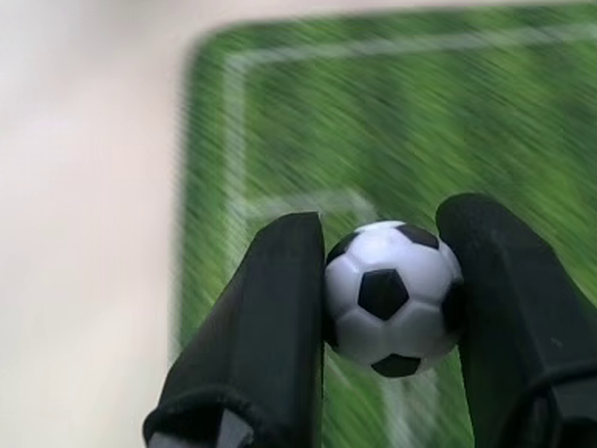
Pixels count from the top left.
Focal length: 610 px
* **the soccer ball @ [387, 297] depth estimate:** 8 centimeters
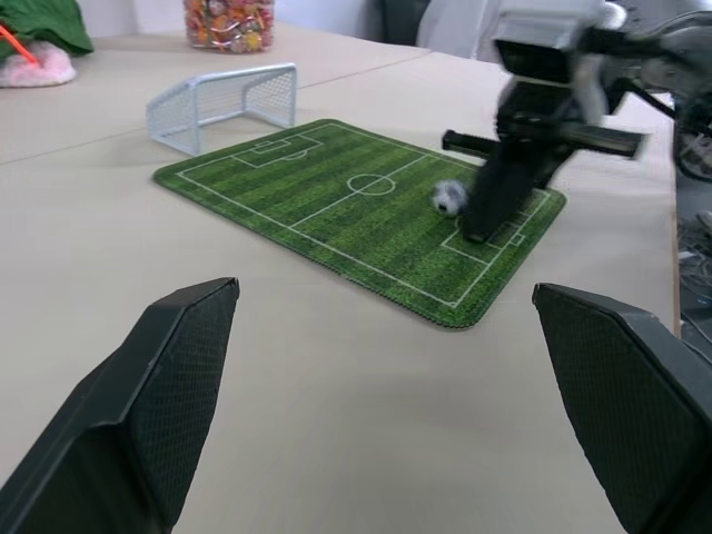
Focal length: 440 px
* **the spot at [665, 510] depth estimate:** 6 centimeters
